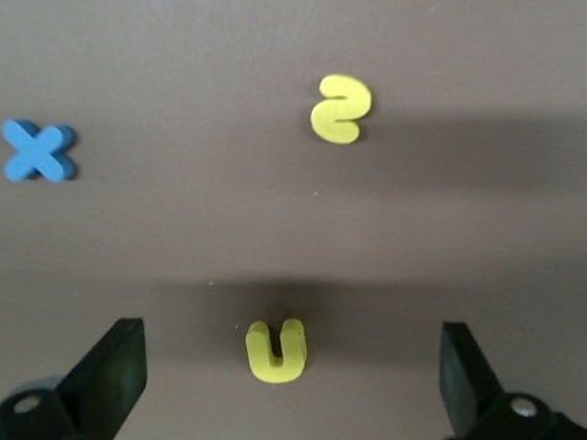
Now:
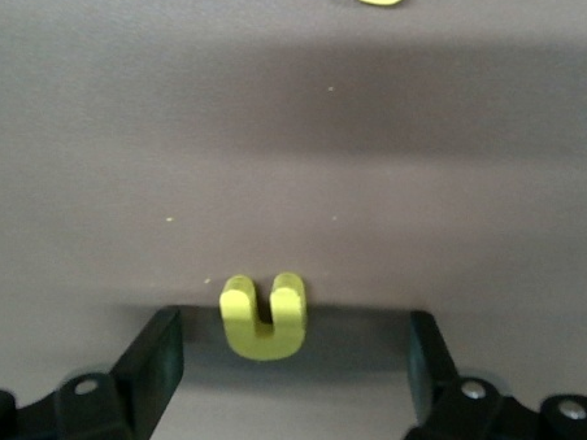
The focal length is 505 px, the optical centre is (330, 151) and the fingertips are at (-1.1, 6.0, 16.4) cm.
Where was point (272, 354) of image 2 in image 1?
[282, 379]
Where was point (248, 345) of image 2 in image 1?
[265, 372]
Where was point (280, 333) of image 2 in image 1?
[288, 362]
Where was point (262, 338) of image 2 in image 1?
[275, 366]
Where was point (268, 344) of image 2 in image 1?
[279, 371]
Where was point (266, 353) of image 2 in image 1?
[278, 378]
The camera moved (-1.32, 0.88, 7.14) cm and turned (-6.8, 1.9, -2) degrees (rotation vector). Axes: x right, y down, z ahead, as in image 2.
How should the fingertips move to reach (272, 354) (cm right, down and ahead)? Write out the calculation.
Match in image 1: (282, 379)
Lens distortion: small
Without the rotation = (282, 379) rotated by (6.8, -1.9, 2) degrees = (261, 309)
Parallax in y = 309 - 354 = -45 px
Pixels from centre = 309 - 151 = 158 px
Depth = (focal length * move down - pixels from centre * move ahead) / parallax = (505 * 0.88 - 158 * 7.14) / (-45) = (444.4 - 1128.12) / (-45) = -683.72 / (-45) = 15.2 cm
Right of the camera = (x - centre x) * depth / focal length = (272 - 330) * 15.2 / 505 = -1.7 cm
Down from the camera = (y - centre y) * depth / focal length = (354 - 151) * 15.2 / 505 = 6.1 cm
Offset = (right, down, depth) - fingertips = (-1.7, 6.1, 15.2) - (-1.1, 6.0, 16.4) = (-0.6, 0.1, -1.2) cm
Between the fingers? yes
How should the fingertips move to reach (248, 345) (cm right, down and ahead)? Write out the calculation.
Match in image 1: (265, 372)
Lens distortion: small
Without the rotation = (265, 372) rotated by (6.8, -1.9, 2) degrees = (245, 302)
Parallax in y = 302 - 345 = -43 px
Pixels from centre = 302 - 151 = 151 px
Depth = (focal length * move down - pixels from centre * move ahead) / parallax = (505 * 0.88 - 151 * 7.14) / (-43) = (444.4 - 1078.14) / (-43) = -633.74 / (-43) = 14.7 cm
Right of the camera = (x - centre x) * depth / focal length = (248 - 330) * 14.7 / 505 = -2.4 cm
Down from the camera = (y - centre y) * depth / focal length = (345 - 151) * 14.7 / 505 = 5.6 cm
Offset = (right, down, depth) - fingertips = (-2.4, 5.6, 14.7) - (-1.1, 6.0, 16.4) = (-1.3, -0.4, -1.7) cm
Between the fingers? yes
